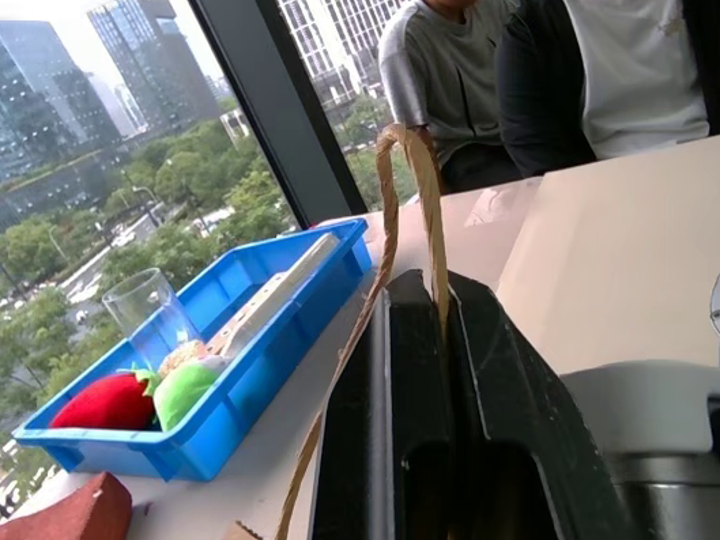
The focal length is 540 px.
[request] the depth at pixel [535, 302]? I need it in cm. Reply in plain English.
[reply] It's about 42.6 centimetres away.
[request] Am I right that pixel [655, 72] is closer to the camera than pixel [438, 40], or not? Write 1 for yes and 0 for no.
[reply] 1
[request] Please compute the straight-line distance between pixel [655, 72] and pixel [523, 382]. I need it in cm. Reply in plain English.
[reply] It's about 96.5 centimetres.
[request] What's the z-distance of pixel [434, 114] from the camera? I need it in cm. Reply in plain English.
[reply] It's 116.5 centimetres away.
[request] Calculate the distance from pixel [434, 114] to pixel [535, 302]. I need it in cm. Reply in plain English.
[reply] I'd say 82.6 centimetres.
